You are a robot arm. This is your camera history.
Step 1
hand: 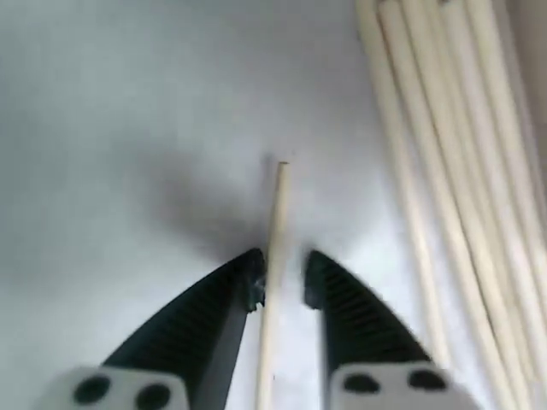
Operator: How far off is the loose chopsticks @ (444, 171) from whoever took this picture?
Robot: The depth is 120 mm.
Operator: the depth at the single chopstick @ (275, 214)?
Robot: Roughly 123 mm from the viewpoint.
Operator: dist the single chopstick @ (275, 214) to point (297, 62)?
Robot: Roughly 46 mm.
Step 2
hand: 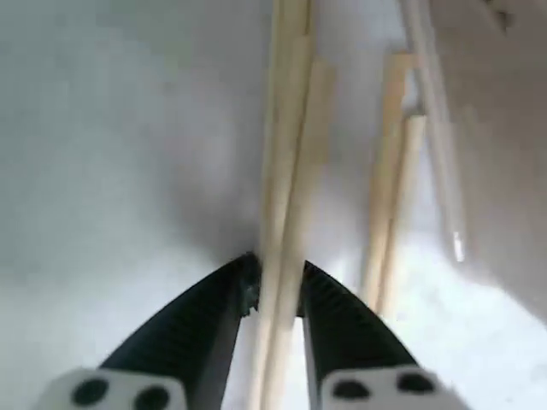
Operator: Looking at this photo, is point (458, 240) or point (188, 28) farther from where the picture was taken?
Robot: Point (458, 240) is the more distant one.
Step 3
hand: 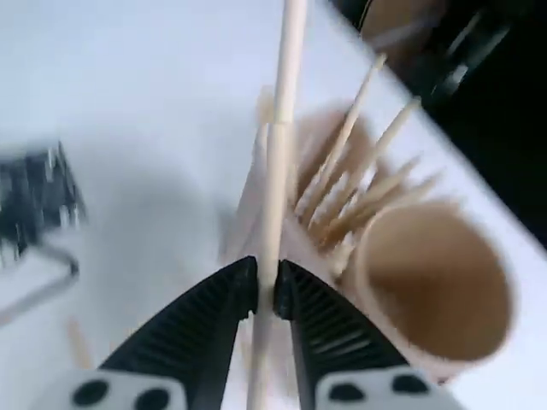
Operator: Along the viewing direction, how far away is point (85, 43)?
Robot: Maybe 386 mm.
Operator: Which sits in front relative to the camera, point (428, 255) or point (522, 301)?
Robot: Point (428, 255) sits closer.
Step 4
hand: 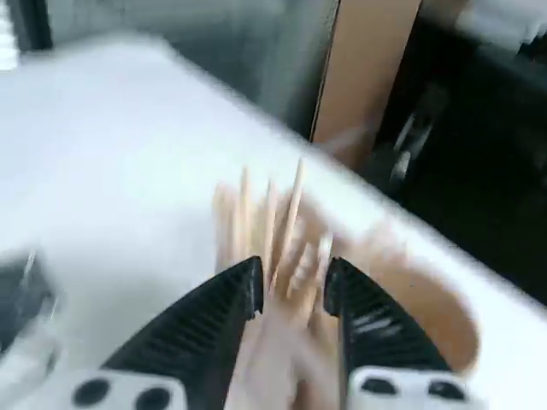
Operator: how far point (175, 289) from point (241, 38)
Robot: 784 mm
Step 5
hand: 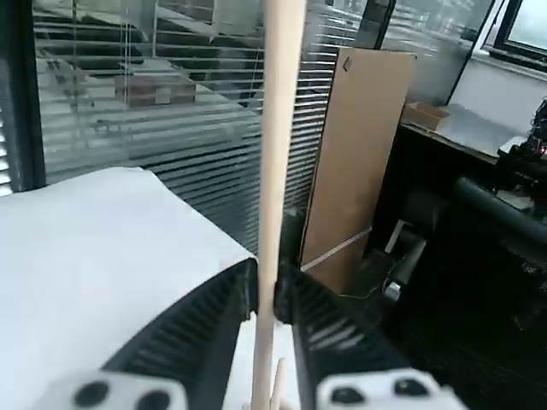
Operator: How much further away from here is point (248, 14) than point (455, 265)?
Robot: Roughly 267 mm farther from the camera.
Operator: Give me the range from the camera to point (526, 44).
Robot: That's 2040 mm.
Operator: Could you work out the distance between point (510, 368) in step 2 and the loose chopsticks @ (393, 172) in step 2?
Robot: Somewhere around 98 mm.
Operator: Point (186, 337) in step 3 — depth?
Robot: It's 93 mm away.
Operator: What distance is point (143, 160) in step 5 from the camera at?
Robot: Point (143, 160) in step 5 sits about 796 mm away.
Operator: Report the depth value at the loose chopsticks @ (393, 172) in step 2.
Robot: Estimated at 131 mm.
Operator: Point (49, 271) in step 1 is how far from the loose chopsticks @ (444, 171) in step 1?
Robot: That's roughly 129 mm.
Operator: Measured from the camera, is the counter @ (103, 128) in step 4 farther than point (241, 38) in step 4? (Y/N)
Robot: N.
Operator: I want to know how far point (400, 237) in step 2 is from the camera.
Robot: I'd estimate 139 mm.
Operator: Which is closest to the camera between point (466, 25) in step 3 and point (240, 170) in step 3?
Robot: The nearer one is point (240, 170) in step 3.
